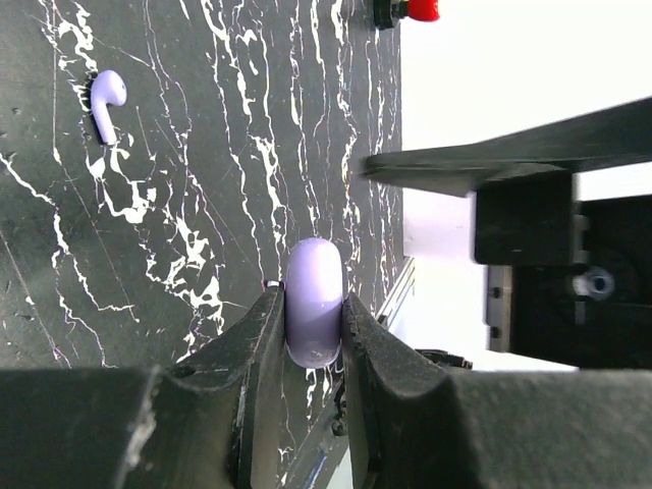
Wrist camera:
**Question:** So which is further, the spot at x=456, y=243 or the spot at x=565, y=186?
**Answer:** The spot at x=456, y=243

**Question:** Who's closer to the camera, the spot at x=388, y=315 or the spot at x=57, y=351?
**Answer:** The spot at x=57, y=351

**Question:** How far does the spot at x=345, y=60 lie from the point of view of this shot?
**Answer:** 43.0 cm

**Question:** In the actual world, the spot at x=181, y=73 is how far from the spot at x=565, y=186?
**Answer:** 20.7 cm

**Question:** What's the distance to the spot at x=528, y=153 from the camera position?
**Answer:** 14.6 cm

